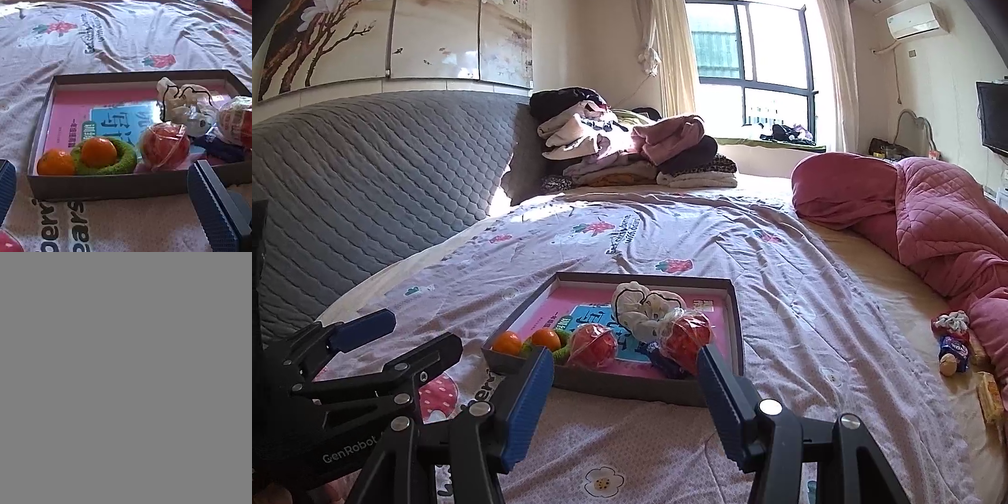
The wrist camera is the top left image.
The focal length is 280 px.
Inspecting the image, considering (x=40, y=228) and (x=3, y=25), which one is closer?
(x=40, y=228)

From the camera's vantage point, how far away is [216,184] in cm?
10.1

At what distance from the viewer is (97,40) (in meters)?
0.63

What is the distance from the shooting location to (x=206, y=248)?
23.7 cm

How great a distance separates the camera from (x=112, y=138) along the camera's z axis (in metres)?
0.34

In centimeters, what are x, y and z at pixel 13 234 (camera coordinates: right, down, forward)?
(-10.4, 10.6, 24.4)

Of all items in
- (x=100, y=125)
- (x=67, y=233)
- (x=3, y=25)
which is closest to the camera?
(x=67, y=233)

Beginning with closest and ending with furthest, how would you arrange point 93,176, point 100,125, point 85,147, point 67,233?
point 67,233 < point 93,176 < point 85,147 < point 100,125

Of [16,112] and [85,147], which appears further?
[16,112]

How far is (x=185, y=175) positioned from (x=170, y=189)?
0.02 meters

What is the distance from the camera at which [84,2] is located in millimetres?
868

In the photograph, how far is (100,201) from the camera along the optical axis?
0.941 feet

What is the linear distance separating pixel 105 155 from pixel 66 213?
7.4cm

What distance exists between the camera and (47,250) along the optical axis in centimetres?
23.3

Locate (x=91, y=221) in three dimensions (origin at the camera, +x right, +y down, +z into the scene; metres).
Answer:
(-0.032, 0.094, 0.266)

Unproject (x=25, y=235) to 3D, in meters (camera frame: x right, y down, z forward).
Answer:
(-0.092, 0.106, 0.244)

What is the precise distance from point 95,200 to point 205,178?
0.659ft

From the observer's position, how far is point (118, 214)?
0.895 ft

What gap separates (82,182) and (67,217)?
0.124 feet

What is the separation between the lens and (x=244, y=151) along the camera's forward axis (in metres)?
0.31

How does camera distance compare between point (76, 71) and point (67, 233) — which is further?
point (76, 71)

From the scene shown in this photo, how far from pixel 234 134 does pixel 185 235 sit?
0.395ft

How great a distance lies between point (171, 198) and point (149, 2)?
2.498 feet
